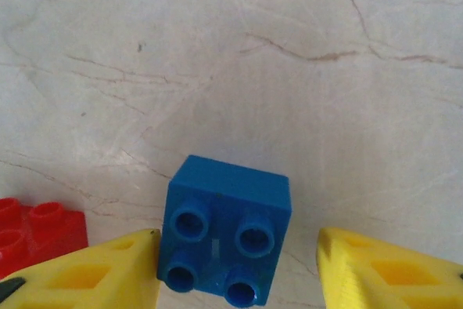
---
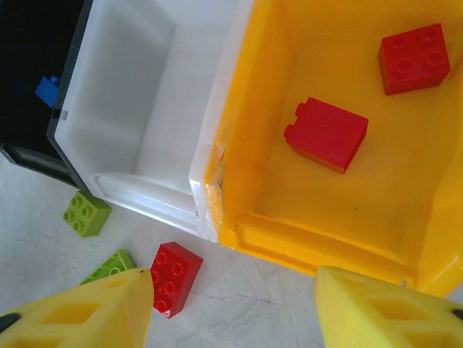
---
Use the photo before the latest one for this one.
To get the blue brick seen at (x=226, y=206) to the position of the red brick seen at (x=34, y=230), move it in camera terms 5.9 cm to the left, 1.2 cm down and 1.8 cm forward.
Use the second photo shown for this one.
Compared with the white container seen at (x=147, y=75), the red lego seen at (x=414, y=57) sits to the right in the photo.
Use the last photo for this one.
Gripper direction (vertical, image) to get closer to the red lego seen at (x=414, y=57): up.
